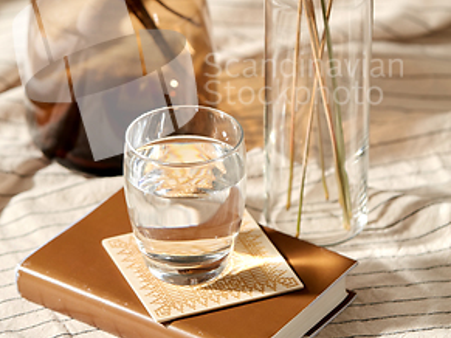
1. how wide would u say the glass of water at pixel column 185, row 189 is
I need it in meters. Roughly is fine. Digits only.
0.07
2. How long would the glass of water at pixel column 185, row 189 be if I held it up to a ruler in meters? Roughly is fine. Digits only.
0.10
3. Measure the book spine at pixel column 134, row 326 to the brown glass vase at pixel column 112, row 31, straight line. I need it in meters. Roughly is fine. Digits only.
0.21
4. What distance is the glass of water at pixel column 185, row 189 from the camera at in meters? Roughly is fine. Digits only.
0.76
